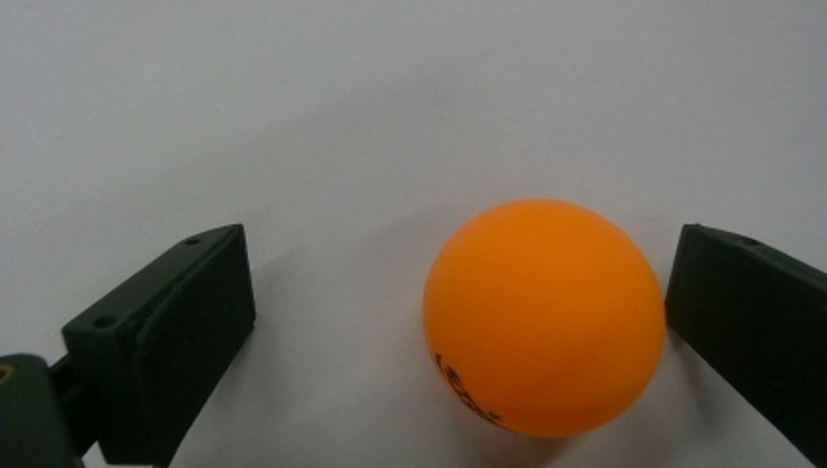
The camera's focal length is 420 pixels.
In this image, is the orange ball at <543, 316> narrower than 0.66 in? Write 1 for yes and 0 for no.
0
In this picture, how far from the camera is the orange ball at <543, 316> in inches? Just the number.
2.4
